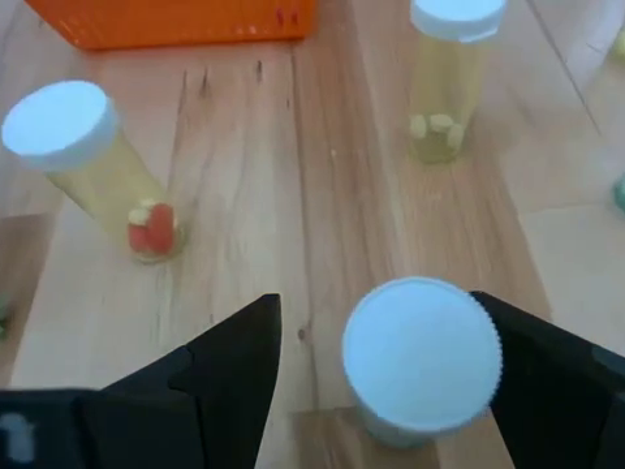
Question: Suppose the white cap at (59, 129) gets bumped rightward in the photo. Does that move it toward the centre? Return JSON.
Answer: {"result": "yes"}

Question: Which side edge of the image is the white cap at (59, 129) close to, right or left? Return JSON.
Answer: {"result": "left"}

